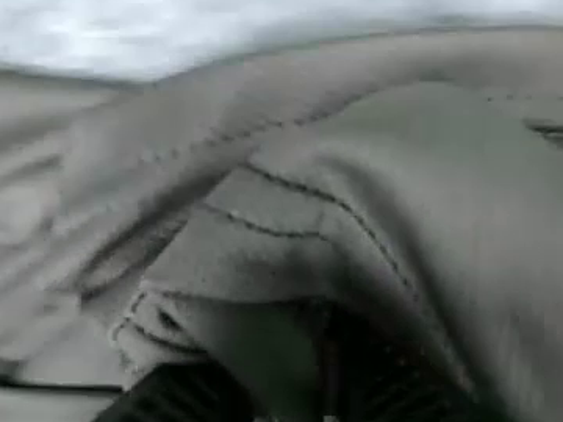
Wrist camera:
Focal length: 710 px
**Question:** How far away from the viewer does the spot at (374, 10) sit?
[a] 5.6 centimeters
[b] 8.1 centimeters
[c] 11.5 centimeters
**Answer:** c

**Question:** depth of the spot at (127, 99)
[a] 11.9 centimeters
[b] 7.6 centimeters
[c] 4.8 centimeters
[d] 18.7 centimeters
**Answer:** a

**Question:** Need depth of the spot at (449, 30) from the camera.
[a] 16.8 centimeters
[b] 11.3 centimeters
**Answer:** b

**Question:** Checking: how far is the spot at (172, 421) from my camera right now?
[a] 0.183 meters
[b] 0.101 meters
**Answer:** b

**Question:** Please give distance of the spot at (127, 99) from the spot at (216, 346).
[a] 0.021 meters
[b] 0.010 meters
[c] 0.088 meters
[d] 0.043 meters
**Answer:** d

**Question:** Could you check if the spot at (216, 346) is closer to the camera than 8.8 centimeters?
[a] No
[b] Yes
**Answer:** a

